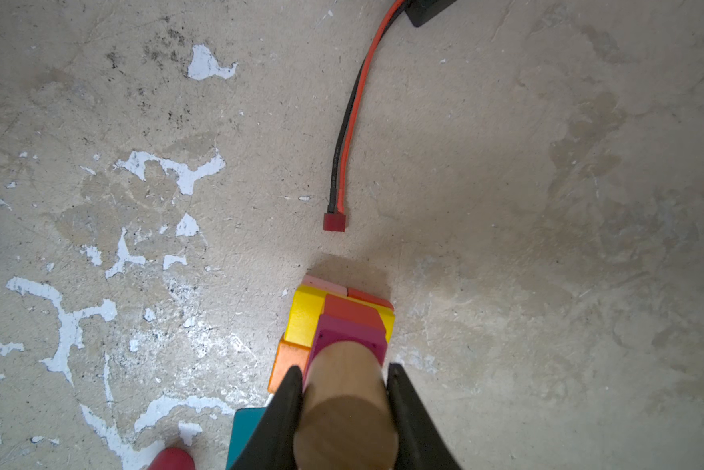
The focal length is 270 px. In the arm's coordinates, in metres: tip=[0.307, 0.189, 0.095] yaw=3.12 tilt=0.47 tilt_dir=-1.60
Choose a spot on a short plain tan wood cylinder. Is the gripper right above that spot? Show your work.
Short plain tan wood cylinder: at (346, 435)
Going straight down, the gripper lands at: (338, 383)
Error right in the image ≈ 0.001 m
Error up in the image ≈ 0.001 m
Image right, in the arm's axes = (cos(yaw), sin(yaw)) = (cos(3.12), sin(3.12)) = (-1.000, 0.022)
Image up, in the arm's axes = (-sin(yaw), cos(yaw)) = (-0.022, -1.000)
Move = error right × image right + error up × image up = 0.001 × (-1.000, 0.022) + 0.001 × (-0.022, -1.000) = (-0.001, -0.001) m
New position = tip + move = (0.307, 0.189) + (-0.001, -0.001) = (0.306, 0.188) m
Distance to move = √((-0.001)² + (-0.001)²) = 0.001 m
Lined up (within 0.02 m)? 0.001 < 0.02, so yes
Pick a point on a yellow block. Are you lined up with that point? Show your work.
Yellow block: at (306, 312)
Going straight down, the gripper lands at: (338, 383)
Error right in the image ≈ -0.018 m
Error up in the image ≈ 0.007 m
Image right, in the arm's axes = (cos(yaw), sin(yaw)) = (cos(3.12), sin(3.12)) = (-1.000, 0.022)
Image up, in the arm's axes = (-sin(yaw), cos(yaw)) = (-0.022, -1.000)
Move = error right × image right + error up × image up = -0.018 × (-1.000, 0.022) + 0.007 × (-0.022, -1.000) = (0.018, -0.007) m
New position = tip + move = (0.307, 0.189) + (0.018, -0.007) = (0.325, 0.182) m
Distance to move = √(0.018² + (-0.007)²) = 0.019 m
Lined up (within 0.02 m)? 0.019 < 0.02, so yes
